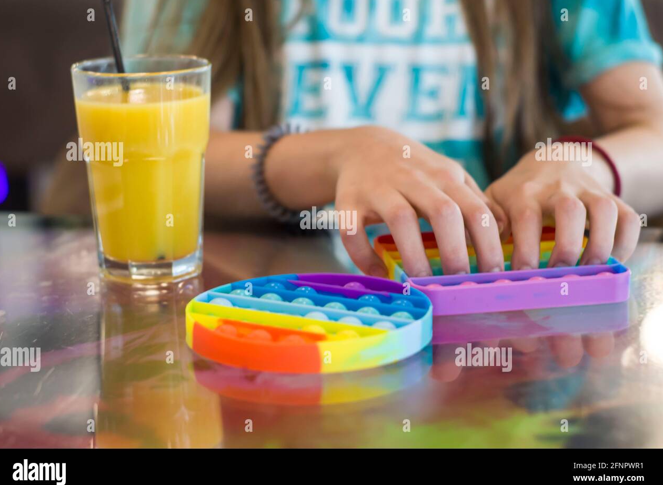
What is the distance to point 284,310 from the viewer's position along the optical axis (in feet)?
1.70

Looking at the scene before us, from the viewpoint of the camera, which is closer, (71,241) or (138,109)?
(138,109)

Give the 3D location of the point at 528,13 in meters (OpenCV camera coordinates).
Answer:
(0.29, -0.34, 1.09)

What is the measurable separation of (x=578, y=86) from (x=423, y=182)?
62 centimetres

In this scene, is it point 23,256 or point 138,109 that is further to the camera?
point 23,256

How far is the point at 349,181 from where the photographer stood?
68cm

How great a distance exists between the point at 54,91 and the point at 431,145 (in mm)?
1533

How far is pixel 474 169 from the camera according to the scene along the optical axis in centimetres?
115

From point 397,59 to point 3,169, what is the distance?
1.64m

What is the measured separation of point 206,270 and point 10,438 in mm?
323

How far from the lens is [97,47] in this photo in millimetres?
2214

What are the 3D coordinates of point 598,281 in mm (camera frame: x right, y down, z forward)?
(208, 31, 578)

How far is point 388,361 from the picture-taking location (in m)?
0.47

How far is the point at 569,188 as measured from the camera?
26.6 inches

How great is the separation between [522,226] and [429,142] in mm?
546

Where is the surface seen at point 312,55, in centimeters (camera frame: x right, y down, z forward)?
(-3, -29, 115)

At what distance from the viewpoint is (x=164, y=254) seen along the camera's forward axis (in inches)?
26.4

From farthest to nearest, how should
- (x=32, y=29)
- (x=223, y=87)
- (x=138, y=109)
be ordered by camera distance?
(x=32, y=29) > (x=223, y=87) > (x=138, y=109)

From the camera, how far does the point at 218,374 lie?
47 cm

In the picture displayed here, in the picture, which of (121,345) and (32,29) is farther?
(32,29)

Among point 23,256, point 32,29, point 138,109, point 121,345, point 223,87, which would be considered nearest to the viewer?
point 121,345

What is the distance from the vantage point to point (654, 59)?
43.3 inches

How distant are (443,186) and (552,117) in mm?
635
